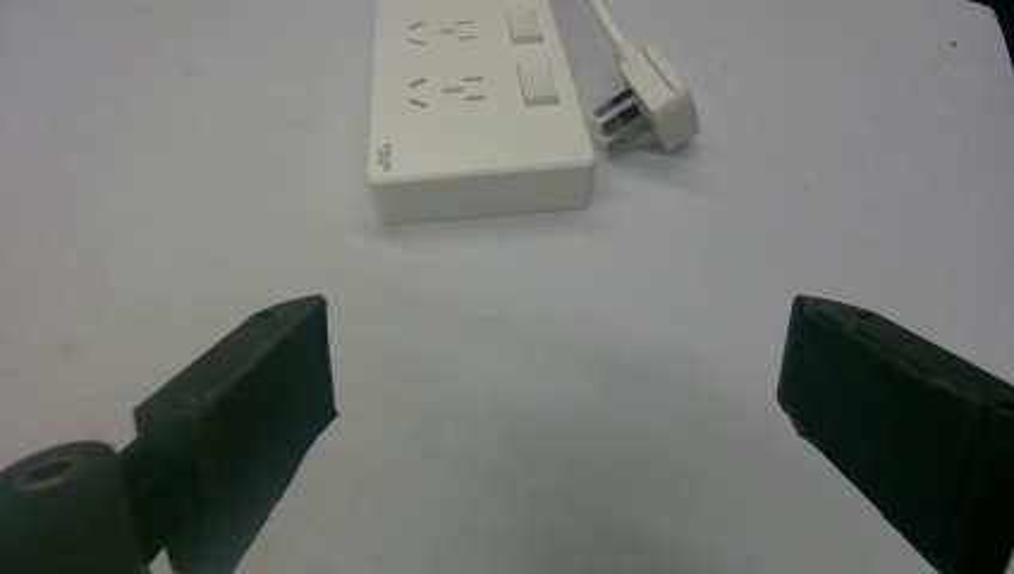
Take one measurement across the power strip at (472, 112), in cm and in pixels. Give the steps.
Actual size ≈ 8.3 cm
Edge pixels: (371, 112), (579, 112)
Size in the image = 579 - 371 = 208 px
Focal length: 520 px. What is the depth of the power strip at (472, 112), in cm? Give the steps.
Depth = focal length × actual size / size in the image = 520 × 8.3 / 208 = 20.8 cm
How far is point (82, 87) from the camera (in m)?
0.259
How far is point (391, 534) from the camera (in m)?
0.146
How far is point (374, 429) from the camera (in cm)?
16.3
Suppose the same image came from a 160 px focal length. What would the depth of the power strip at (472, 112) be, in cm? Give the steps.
Depth = focal length × actual size / size in the image = 160 × 8.3 / 208 = 6.4 cm
